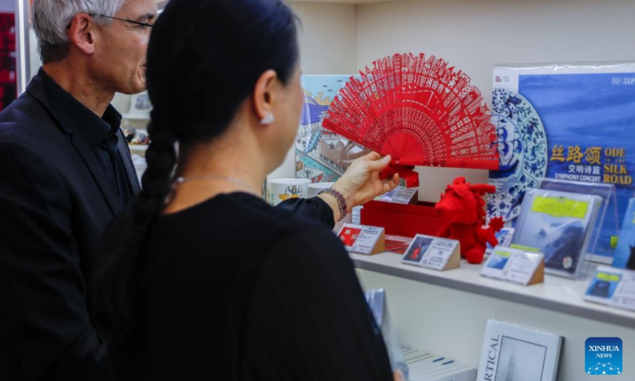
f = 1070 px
1. Camera distance of the cd case near (556, 228)?
around 1.58 m
2. Q: distance between the red plush dragon figure near (468, 218) and the red folding fan near (416, 114)?
around 0.21 m
3. What's the camera depth reading for the white ceramic mug near (286, 189)?
around 1.95 m
4. How far is pixel (54, 56) from me, looking through this camera?
around 1.74 m
